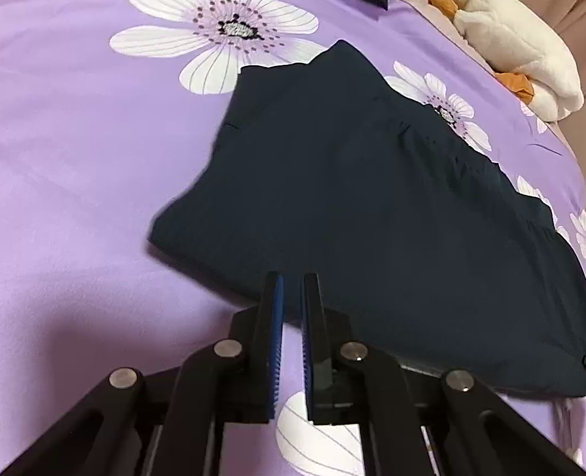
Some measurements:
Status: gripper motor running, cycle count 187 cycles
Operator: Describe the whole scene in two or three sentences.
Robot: A dark navy piece of clothing lies spread out on purple fabric printed with large white flowers. Black gripper fingers reach in from the bottom of the view, and part of a cream and orange-brown plush-looking object is visible in the top right corner.
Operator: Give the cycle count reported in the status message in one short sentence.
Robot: The cycle count is 187 cycles.
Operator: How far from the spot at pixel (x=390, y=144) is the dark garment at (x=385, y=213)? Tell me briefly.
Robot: About 8.5 centimetres, straight-line.
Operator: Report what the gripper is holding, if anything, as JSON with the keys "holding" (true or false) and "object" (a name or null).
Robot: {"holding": false, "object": null}
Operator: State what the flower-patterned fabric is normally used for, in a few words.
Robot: Covering a bed or other surface.
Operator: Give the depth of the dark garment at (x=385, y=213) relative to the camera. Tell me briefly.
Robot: 25.6 centimetres from the camera.
